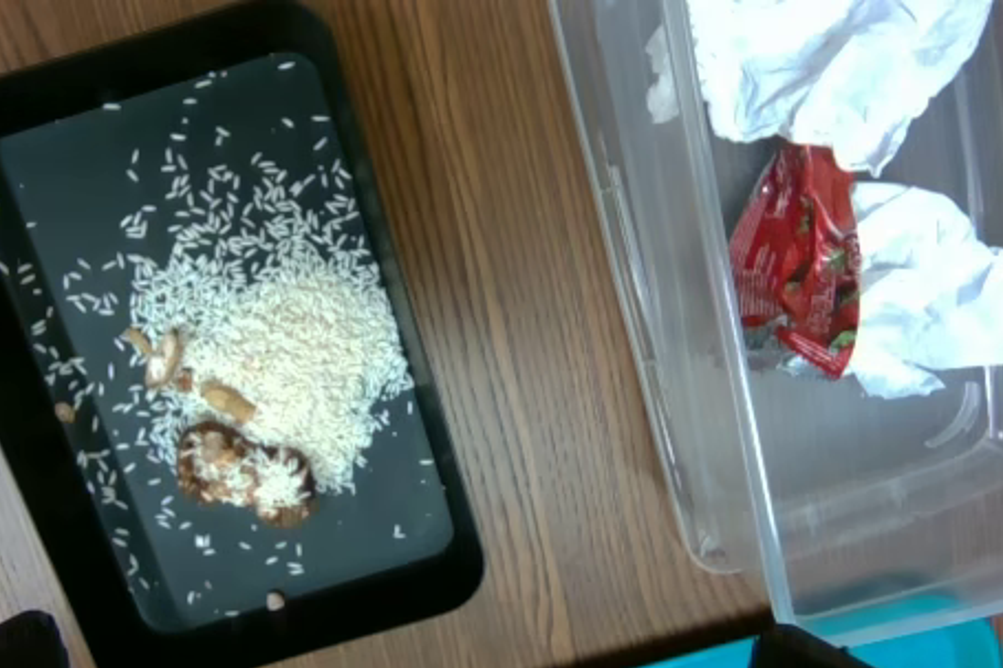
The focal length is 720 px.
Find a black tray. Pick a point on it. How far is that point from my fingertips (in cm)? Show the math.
Where the fingertips would meet: at (404, 653), depth: about 9.5 cm
Black tray: at (14, 188), depth: about 31.6 cm
Forward = object depth - fingertip depth = 31.6 - 9.5 = 22.1 cm
Right of the fingertips: about -17.6 cm
Down from the fingertips: about -12.8 cm
Distance = sqrt(forward^2 + right^2 + down^2) = sqrt(22.1^2 + (-17.6)^2 + (-12.8)^2) = 31.0 cm
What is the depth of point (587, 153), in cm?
33.1
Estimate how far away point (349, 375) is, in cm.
34.0
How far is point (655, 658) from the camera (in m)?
0.39
